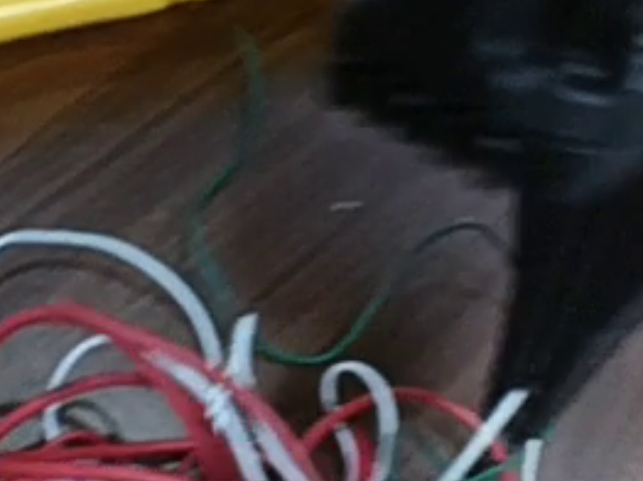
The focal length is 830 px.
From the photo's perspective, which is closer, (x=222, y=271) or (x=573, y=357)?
(x=573, y=357)

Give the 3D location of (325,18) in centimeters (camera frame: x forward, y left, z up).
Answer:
(29.4, -0.1, 8.1)

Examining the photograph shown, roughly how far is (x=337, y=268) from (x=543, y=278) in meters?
0.094

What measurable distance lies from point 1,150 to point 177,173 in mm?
53

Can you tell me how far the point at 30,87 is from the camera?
24.3cm

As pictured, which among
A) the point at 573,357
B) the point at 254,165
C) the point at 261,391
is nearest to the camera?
the point at 573,357

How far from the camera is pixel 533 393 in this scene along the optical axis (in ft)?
0.542

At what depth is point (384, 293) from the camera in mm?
244

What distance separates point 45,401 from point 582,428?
155mm

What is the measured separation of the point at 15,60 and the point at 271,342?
0.394 ft

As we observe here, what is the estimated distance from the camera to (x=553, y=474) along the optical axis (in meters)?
0.229

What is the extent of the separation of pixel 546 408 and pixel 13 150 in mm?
164

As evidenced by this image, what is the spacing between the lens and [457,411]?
0.729 feet

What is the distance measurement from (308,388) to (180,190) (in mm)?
69

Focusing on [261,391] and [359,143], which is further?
[359,143]

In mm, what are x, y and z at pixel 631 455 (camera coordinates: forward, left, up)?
(240, -96, -68)

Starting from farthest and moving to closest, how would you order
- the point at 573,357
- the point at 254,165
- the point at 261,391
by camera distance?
the point at 254,165
the point at 261,391
the point at 573,357

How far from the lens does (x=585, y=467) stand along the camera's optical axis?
0.765 ft

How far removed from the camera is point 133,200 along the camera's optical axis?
0.771 ft

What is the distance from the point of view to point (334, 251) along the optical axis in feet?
0.809

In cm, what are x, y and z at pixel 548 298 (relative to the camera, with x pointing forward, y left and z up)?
(15.8, -4.5, -1.2)

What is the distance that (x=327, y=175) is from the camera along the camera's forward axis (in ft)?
0.850

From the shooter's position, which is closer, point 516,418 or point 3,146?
point 516,418
